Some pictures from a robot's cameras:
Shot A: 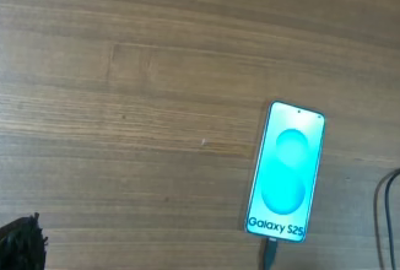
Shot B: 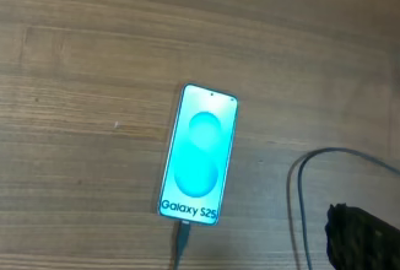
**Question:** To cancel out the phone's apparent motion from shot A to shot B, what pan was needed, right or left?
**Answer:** left

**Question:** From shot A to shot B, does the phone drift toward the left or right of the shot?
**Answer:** left

